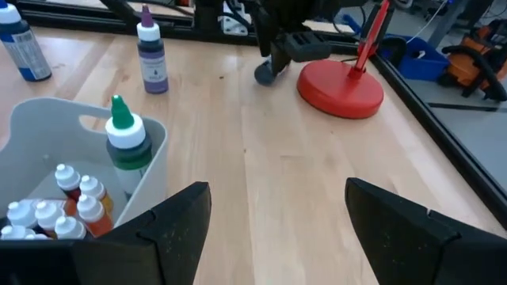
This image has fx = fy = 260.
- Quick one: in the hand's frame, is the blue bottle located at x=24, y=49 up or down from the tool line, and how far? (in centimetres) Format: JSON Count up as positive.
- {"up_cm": 5.7}
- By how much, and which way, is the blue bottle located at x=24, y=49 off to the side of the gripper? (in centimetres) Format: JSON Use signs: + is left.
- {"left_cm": 31.3}
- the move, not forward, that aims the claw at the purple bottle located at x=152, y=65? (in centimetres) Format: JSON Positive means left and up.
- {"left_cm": 15.1, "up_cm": 3.6}
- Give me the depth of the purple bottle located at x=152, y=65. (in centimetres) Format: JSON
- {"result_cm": 34.8}
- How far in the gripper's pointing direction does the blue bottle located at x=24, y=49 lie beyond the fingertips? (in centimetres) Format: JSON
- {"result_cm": 25.8}
